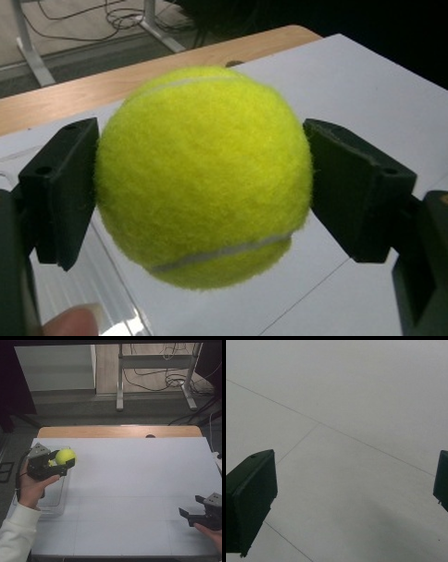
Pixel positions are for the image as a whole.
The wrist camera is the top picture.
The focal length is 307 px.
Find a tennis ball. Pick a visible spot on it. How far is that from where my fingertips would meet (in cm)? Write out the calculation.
Where the fingertips would meet: pixel (193, 153), depth ≈ 10.8 cm
Tennis ball: pixel (202, 172), depth ≈ 7.9 cm
Ahead = object depth - fingertip depth = 7.9 - 10.8 = -2.9 cm
Right of the fingertips ≈ 0.1 cm
Down from the fingertips ≈ 0.6 cm
Total distance = sqrt(ahead^2 + right^2 + down^2) = sqrt((-2.9)^2 + 0.1^2 + 0.6^2) = 3.0 cm
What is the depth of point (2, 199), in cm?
7.4
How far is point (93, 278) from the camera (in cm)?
24.0
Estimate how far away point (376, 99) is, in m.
0.46
